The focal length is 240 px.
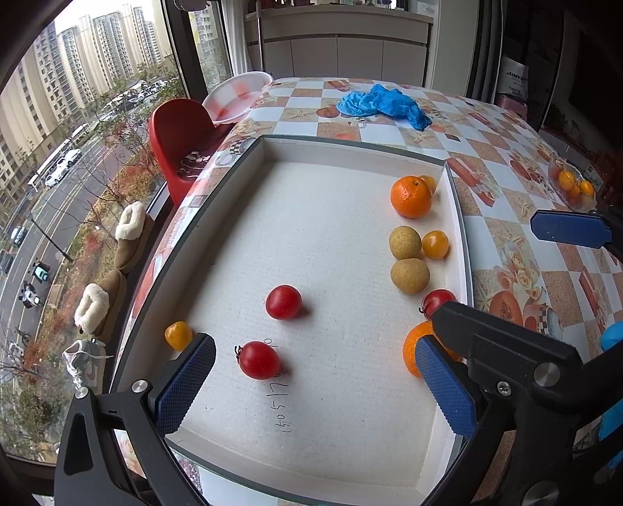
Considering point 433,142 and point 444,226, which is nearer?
point 444,226

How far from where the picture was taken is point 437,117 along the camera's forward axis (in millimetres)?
350

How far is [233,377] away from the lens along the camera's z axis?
13.8cm

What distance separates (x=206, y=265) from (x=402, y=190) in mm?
178

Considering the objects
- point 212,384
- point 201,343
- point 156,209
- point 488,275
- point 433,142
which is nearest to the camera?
point 201,343

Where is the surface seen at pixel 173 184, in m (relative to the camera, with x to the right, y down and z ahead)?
(-0.517, -0.299, 0.735)

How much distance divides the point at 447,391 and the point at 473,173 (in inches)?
11.73

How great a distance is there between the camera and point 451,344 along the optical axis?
66 millimetres

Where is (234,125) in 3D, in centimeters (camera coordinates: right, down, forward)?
(-34.1, -60.1, 85.7)

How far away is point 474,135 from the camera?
0.319 metres

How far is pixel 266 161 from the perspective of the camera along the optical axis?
0.265 m

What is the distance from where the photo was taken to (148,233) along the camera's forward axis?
0.707 m

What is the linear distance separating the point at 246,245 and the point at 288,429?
0.476 ft

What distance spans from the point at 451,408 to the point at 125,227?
89.4 centimetres

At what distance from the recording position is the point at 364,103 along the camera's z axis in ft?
1.113

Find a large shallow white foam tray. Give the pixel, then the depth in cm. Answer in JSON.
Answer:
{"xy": [343, 156], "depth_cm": 24.1}

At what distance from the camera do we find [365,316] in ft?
0.522

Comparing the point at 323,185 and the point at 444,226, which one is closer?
the point at 444,226
